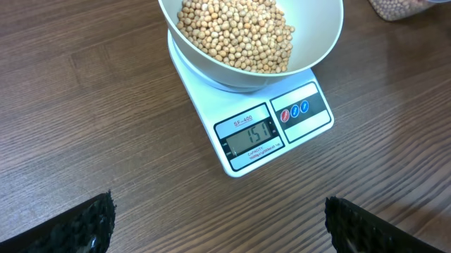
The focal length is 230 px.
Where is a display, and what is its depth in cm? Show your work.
Location: (254, 134)
Edges: (229, 148), (268, 128)
Size in pixels = √((268 − 229)² + (148 − 128)²) = 44 px
Real size ≈ 4.9 cm
Depth = focal length × real size ÷ size in pixels = 230 × 4.9 ÷ 44 = 25.6 cm
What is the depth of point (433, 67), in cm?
35.6
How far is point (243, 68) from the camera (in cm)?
22.2
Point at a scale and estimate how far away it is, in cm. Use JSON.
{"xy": [261, 121], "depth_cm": 25.5}
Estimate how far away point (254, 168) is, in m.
0.247
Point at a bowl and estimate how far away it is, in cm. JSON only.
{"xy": [313, 16], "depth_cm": 23.6}
